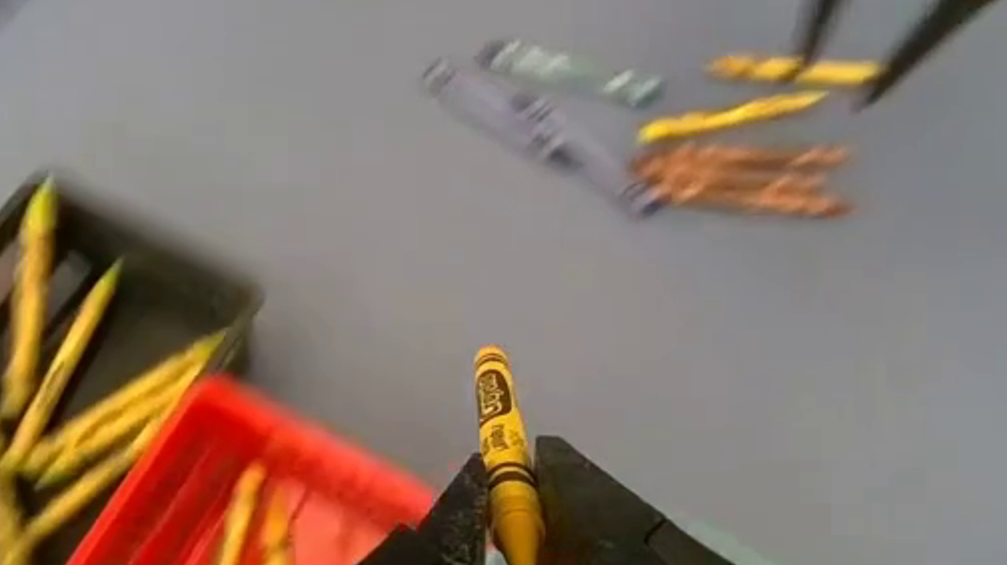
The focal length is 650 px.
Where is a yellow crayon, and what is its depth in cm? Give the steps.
Pixel: (40, 212)
Edges: (14, 418), (44, 183)
Apparent span = sqrt((44 - 14)**2 + (418 - 183)**2) = 237 px
Physical span ~ 9.8 cm
Depth = focal length * physical span / apparent span = 650 * 9.8 / 237 = 26.9 cm
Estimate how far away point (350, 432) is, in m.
0.269
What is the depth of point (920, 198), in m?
0.300
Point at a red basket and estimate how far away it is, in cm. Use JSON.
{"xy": [146, 550], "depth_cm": 22.5}
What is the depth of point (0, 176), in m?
0.317
